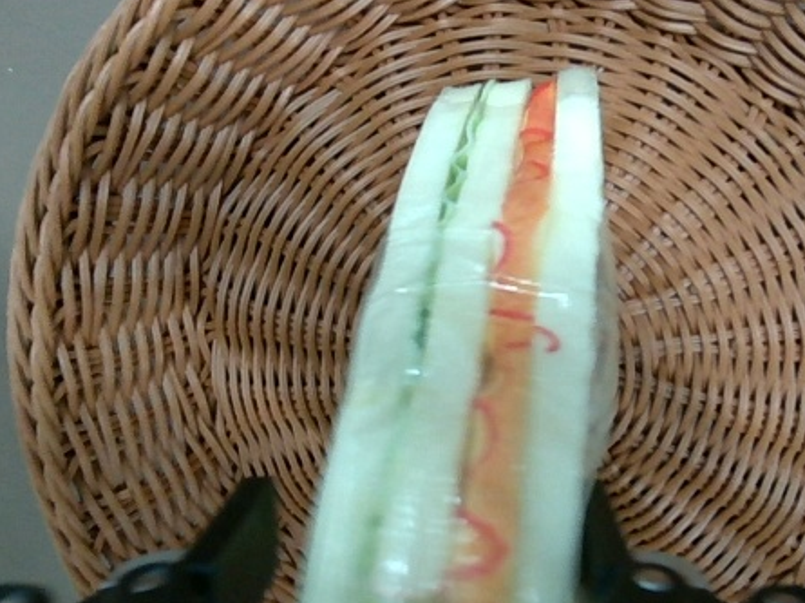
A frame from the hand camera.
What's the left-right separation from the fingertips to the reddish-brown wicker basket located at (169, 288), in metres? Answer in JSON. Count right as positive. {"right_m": -0.089}
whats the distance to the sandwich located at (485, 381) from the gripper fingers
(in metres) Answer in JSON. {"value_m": 0.048}
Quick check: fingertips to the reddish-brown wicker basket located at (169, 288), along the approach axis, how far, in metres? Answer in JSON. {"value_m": 0.075}
